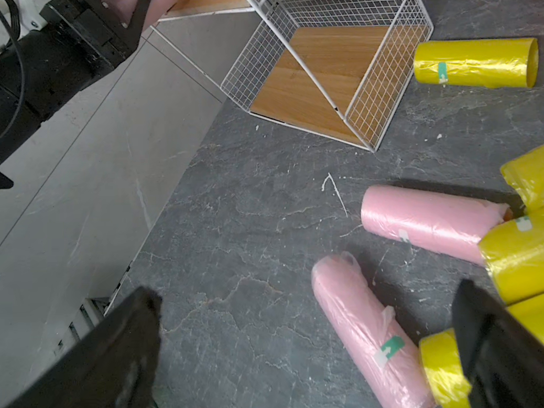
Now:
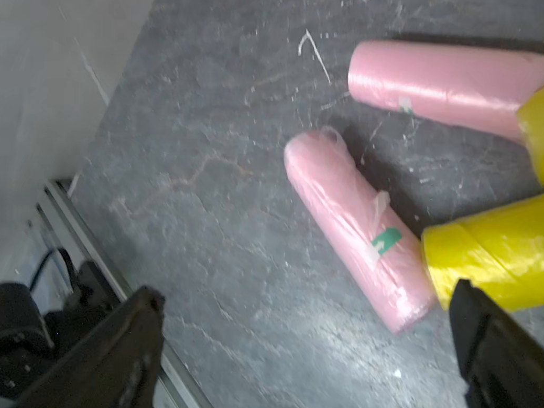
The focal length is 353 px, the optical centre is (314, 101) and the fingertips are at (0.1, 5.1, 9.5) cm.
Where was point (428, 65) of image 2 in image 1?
[419, 206]
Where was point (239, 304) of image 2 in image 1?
out of view
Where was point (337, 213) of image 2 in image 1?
[354, 323]
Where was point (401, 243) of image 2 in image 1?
[404, 349]
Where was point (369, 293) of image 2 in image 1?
[380, 393]
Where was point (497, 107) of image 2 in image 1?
[466, 239]
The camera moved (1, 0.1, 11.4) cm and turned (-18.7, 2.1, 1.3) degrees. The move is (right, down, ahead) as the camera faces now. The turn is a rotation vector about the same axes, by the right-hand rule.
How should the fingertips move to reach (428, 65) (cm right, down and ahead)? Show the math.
Same point in image 1: (419, 206)
Lens distortion: small
Without the rotation = (419, 206) rotated by (18.7, -2.1, -1.3) degrees = (402, 85)
Disparity in x = 402 - 428 = -26 px
Pixels from centre = 402 - 314 = 88 px
Depth = (focal length * move right - pixels from centre * move ahead) / disparity = (353 * 1 - 88 * 11.4) / (-26) = (353 - 1003.2) / (-26) = -650.2 / (-26) = 25.0 cm
Right of the camera ≈ 8.1 cm
Down from the camera ≈ -2.3 cm
From the fingertips = (right, down, depth) - fingertips = (8.1, -2.3, 25.0) - (0.1, 5.1, 9.5) = (8.0, -7.4, 15.5) cm
Would the fingertips close on that exact spot? no
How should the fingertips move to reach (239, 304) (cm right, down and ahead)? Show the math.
Same point in image 1: out of view, so can't triangulate
Depth ≈ 32.3 cm
Right of the camera ≈ -6.8 cm
Down from the camera ≈ 17.4 cm
From the fingertips = (right, down, depth) - fingertips = (-6.8, 17.4, 32.3) - (0.1, 5.1, 9.5) = (-6.9, 12.3, 22.8) cm
Would the fingertips close on that exact spot? no
